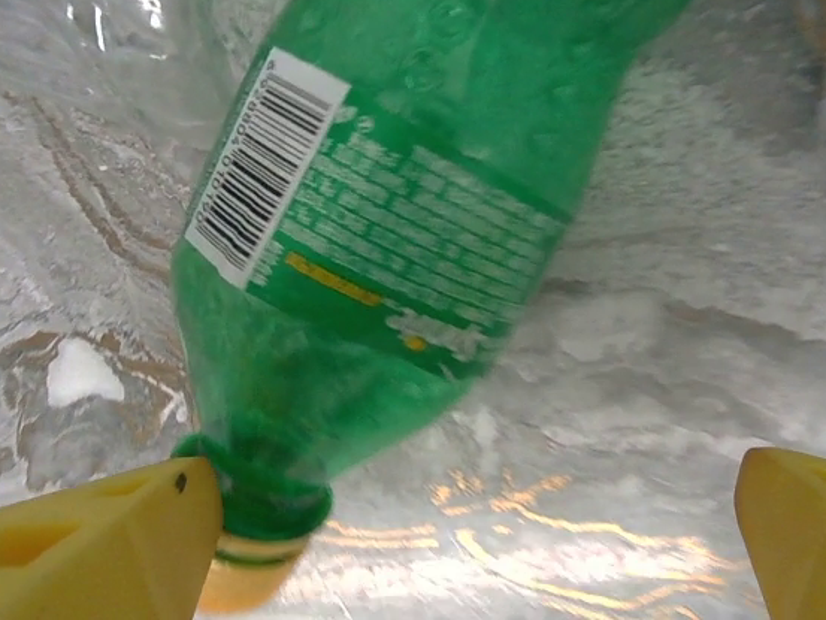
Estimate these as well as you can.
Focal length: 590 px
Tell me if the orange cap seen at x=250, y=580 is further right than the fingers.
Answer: no
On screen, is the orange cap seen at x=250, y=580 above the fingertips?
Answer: no
